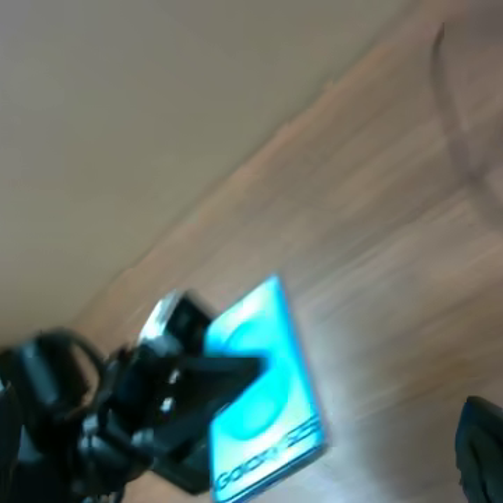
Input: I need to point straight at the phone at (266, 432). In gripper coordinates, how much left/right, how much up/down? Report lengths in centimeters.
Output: 1.4 centimeters to the right / 11.0 centimeters down
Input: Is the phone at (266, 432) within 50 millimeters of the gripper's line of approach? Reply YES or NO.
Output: NO
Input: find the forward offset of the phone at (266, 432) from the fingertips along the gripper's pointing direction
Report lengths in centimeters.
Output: 10.1 centimeters
